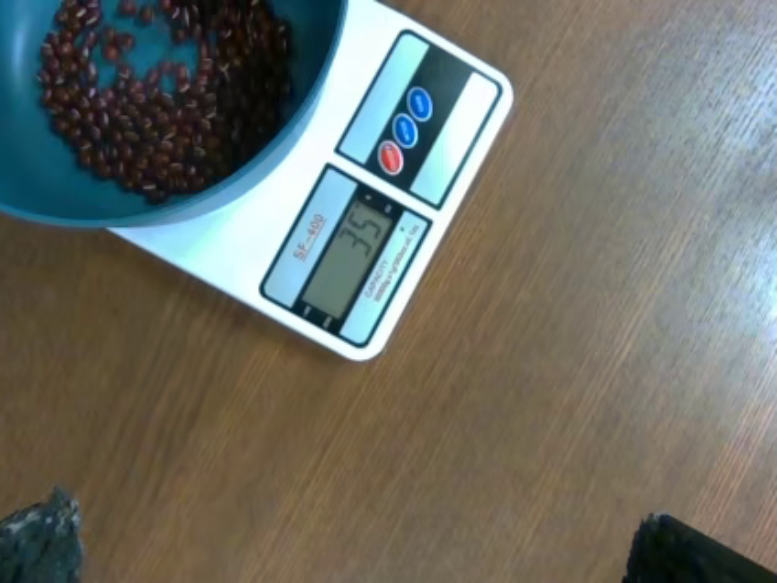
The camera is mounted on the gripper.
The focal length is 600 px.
> Advance the TCP 0.3 m along its approach direction: would it remain short of the scale at (316, 248)? True or false?
False.
> Follow the gripper's pointing line: does it get within 0.03 m of the blue TARE button at (418, 98)? True or false?
False.
> Where's the scale at (316, 248) relative to the claw, left or right?
Left.
> How much reach is still needed along the approach axis to get level with the blue TARE button at (418, 98)?
0.226 m.
